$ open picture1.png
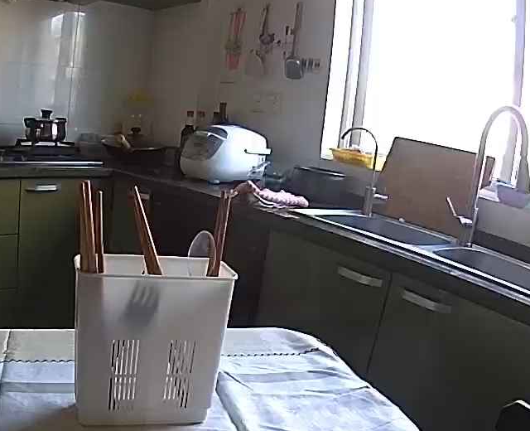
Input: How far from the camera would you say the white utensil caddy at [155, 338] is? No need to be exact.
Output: 17 inches.
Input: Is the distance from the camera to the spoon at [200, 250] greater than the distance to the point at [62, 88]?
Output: No.
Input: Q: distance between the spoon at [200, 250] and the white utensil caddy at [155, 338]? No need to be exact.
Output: 4 inches.
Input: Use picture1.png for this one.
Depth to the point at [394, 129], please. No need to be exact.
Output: 75 inches.
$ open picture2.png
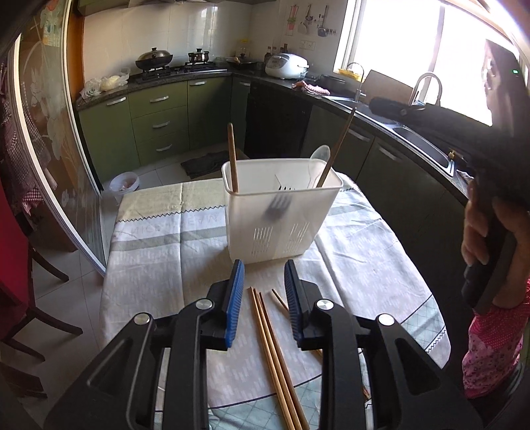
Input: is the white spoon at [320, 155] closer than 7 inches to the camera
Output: No.
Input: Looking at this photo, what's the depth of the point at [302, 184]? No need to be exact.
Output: 11 inches.
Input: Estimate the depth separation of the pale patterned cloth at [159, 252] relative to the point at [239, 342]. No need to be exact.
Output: 3 inches.
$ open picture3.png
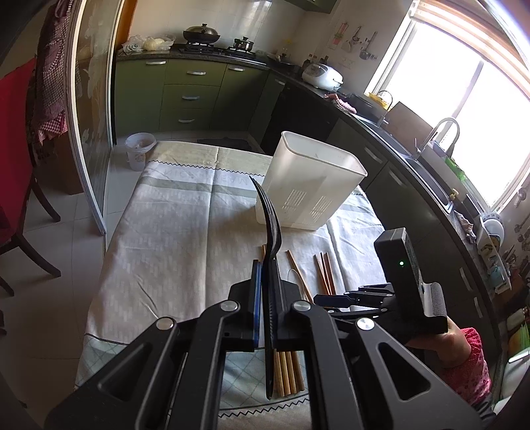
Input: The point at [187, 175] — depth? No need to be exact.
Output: 15 inches.
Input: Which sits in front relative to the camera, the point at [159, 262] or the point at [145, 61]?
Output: The point at [159, 262].
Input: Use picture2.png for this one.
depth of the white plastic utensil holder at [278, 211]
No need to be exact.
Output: 9 inches.
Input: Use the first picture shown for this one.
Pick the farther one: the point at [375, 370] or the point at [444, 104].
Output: The point at [444, 104].
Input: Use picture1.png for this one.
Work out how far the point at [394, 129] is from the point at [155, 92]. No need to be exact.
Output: 50 inches.
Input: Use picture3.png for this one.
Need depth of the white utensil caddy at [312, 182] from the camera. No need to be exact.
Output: 11 inches.
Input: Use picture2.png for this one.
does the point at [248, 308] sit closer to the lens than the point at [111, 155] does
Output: Yes.
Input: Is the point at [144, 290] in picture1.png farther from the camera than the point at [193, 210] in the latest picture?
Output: Yes.
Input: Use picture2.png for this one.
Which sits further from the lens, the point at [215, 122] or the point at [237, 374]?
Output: The point at [215, 122].
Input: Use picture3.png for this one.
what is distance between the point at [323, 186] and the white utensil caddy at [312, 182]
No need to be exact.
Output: 1 inch.
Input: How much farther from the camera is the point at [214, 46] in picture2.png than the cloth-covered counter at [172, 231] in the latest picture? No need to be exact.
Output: 47 inches.
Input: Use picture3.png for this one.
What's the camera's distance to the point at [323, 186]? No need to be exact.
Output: 12 inches.
